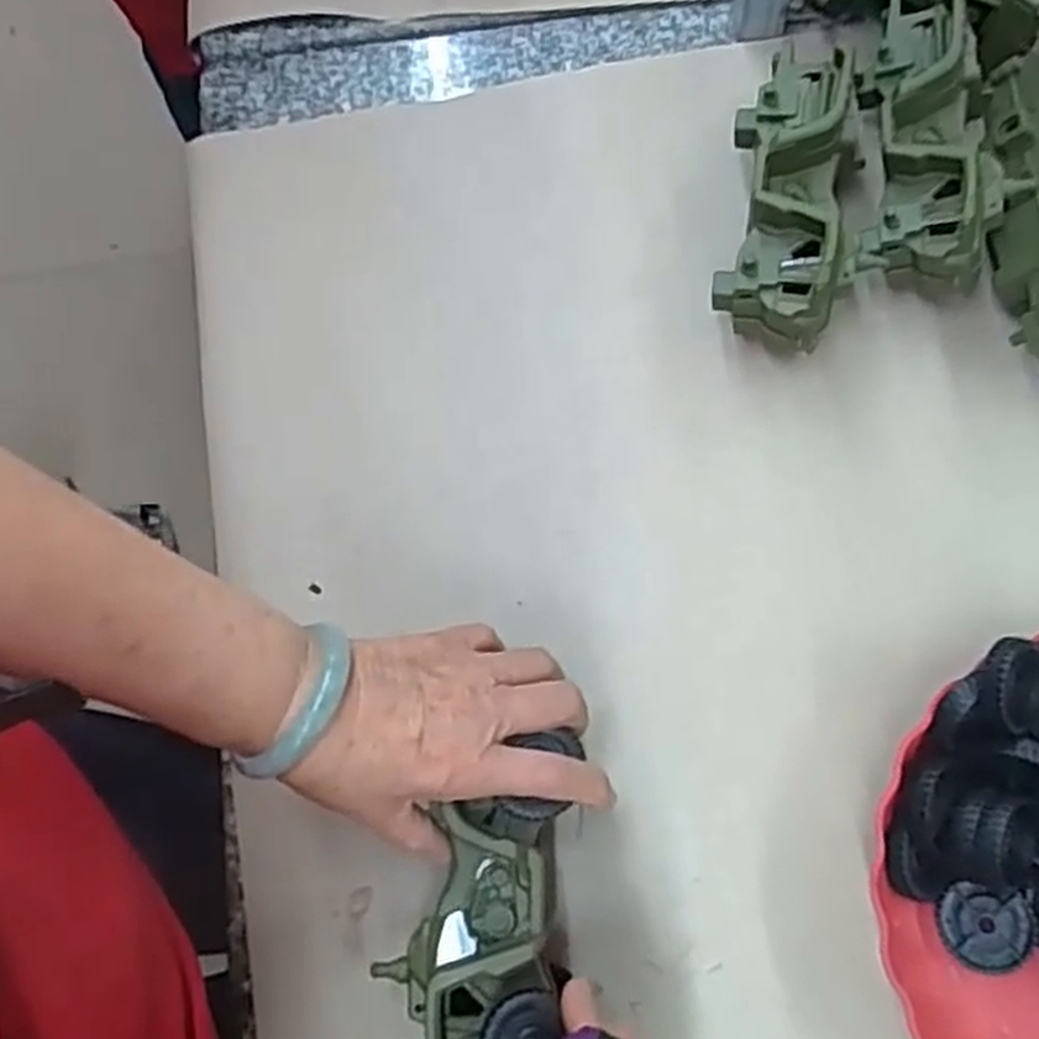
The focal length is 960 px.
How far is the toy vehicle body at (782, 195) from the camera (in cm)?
55.4
